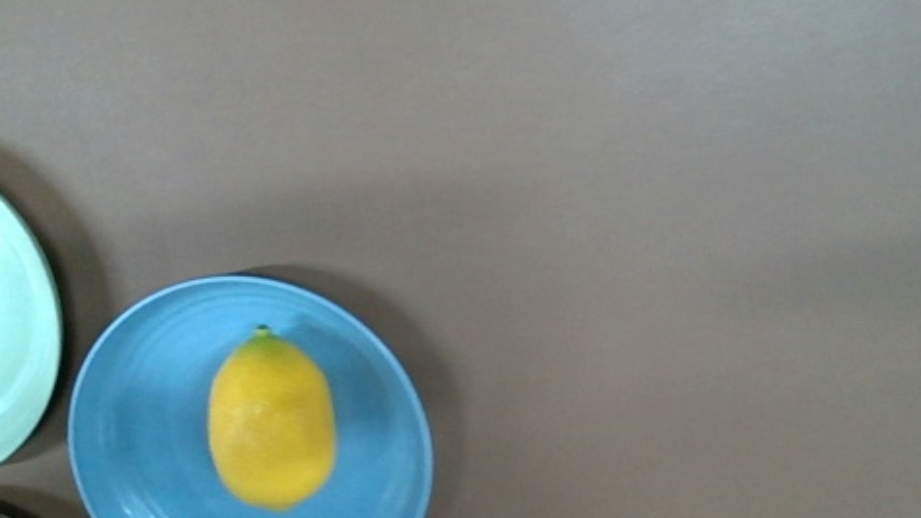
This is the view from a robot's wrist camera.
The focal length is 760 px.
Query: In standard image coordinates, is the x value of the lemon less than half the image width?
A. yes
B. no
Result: A
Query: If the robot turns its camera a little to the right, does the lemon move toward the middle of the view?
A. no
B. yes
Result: A
